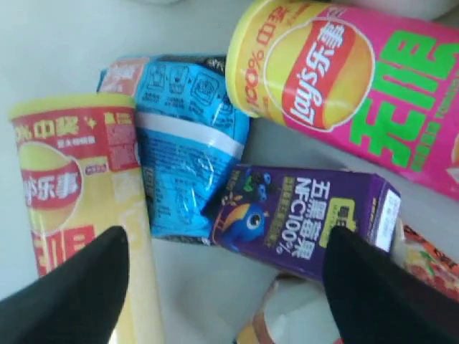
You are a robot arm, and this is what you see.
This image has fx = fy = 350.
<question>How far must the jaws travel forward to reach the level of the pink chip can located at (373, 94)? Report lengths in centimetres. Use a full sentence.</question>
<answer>Along where the gripper points, the separation between its tips and the pink chip can located at (373, 94) is 3.5 centimetres.</answer>
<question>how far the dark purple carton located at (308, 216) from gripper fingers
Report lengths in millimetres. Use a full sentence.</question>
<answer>Measured at the fingertips, my distance to the dark purple carton located at (308, 216) is 53 millimetres.</answer>
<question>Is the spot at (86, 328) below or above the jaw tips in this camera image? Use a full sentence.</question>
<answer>The spot at (86, 328) appears below the jaw tips in the camera image.</answer>
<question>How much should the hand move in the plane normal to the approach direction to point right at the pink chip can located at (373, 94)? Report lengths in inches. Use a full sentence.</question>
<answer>To center the pink chip can located at (373, 94) on the tool axis, the gripper moves 2.2 inches to the right and 1.8 inches up.</answer>
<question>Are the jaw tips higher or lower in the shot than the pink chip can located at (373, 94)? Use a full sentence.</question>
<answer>The jaw tips are lower in the shot.</answer>
